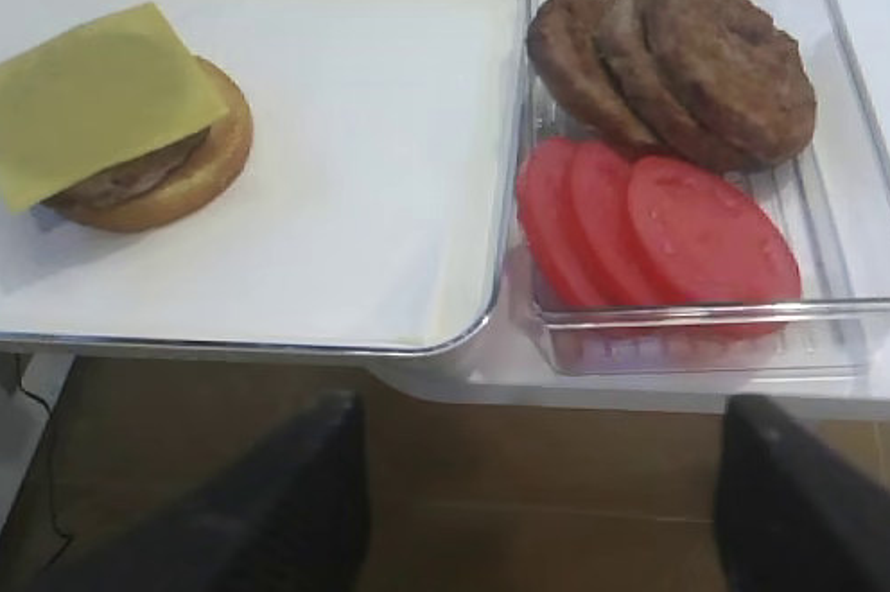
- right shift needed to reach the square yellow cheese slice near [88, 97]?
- No
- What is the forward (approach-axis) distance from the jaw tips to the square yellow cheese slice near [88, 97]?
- 26 centimeters
